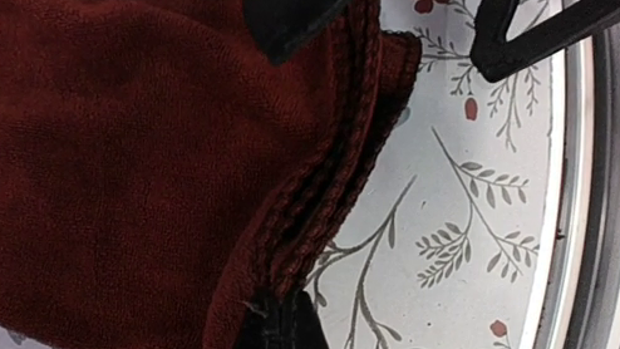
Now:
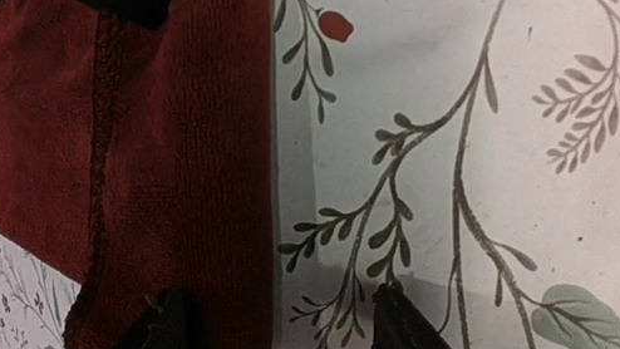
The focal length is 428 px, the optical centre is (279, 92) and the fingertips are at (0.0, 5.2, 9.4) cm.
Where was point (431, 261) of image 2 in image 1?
[334, 333]
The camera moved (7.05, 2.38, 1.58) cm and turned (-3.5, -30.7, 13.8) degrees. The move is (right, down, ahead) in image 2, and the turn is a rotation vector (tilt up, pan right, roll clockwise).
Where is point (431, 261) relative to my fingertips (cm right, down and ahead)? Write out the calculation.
Match in image 1: (334, 333)
Lens distortion: large, but it mostly cancels out here
Without the rotation = (334, 333) rotated by (3.5, 30.7, -13.8) degrees = (681, 308)
Shift in x = 681 - 431 = 250 px
Pixels from centre = 681 - 279 = 402 px
Depth = (focal length * move right - pixels from centre * move ahead) / shift = (428 * 7.05 - 402 * 1.58) / 250 = (3017.4 - 635.16) / 250 = 2382.24 / 250 = 9.5 cm
Right of the camera ≈ 3.7 cm
Down from the camera ≈ 4.1 cm
Offset = (right, down, depth) - fingertips = (3.7, 4.1, 9.5) - (0.0, 5.2, 9.4) = (3.7, -1.1, 0.1) cm
Between the fingers? maybe
